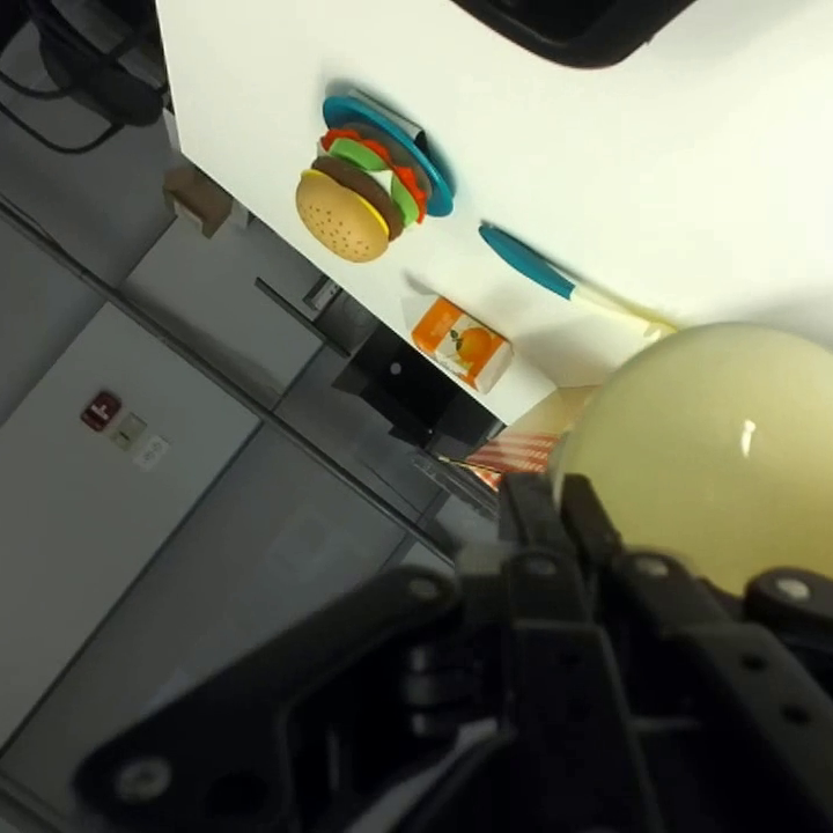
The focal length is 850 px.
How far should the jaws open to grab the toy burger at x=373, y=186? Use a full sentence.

The true width of the toy burger at x=373, y=186 is 8.5cm.

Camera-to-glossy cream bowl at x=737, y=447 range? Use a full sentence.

The z-distance from the camera to the glossy cream bowl at x=737, y=447 is 19.8cm.

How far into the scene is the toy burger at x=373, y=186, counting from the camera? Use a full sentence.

The depth of the toy burger at x=373, y=186 is 48.4cm.

